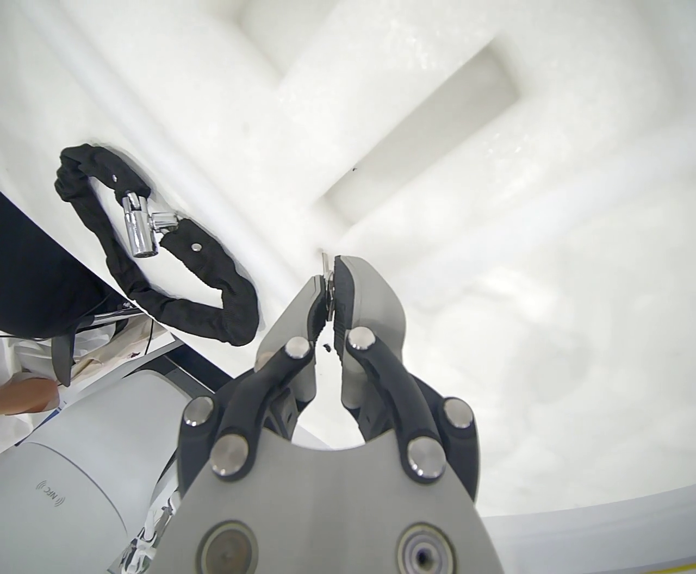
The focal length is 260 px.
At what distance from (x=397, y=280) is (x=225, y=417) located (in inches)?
5.64

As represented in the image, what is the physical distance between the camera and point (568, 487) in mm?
232

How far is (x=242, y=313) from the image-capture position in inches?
9.38

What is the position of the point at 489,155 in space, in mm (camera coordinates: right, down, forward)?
(76, -62, 124)

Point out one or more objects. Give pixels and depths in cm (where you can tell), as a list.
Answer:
- cylinder (140, 226): 20.6 cm
- small metal key (325, 263)

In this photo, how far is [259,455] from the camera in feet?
0.195

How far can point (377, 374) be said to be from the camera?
0.078m

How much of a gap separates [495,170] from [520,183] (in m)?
0.014

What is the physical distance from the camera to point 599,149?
104 millimetres

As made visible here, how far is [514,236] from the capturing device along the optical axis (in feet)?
0.461

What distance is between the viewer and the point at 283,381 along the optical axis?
3.02 inches

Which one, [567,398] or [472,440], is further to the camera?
[567,398]

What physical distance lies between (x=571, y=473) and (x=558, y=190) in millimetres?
271

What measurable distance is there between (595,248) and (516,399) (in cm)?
13.5

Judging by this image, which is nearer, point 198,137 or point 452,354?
point 198,137

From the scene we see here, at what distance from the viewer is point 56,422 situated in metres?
0.345

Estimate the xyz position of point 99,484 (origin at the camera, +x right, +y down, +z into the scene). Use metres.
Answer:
(-0.314, 0.271, 0.317)

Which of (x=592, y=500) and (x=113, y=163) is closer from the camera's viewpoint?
(x=113, y=163)
